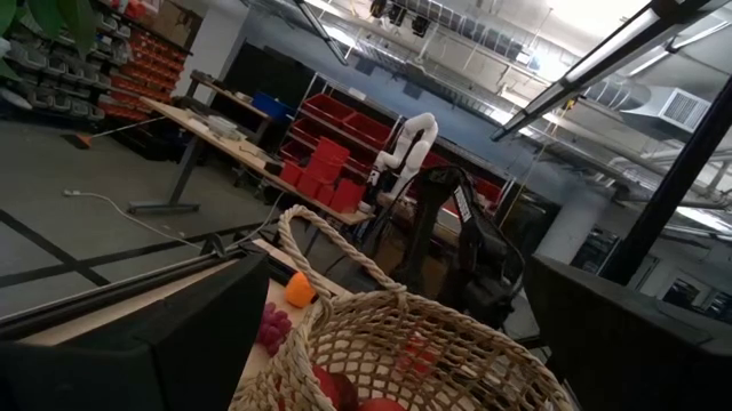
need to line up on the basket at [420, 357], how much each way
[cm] right by 5.3 centimeters, down by 27.5 centimeters
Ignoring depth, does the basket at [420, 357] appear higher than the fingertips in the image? no
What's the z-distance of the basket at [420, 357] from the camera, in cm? 46.0 centimeters
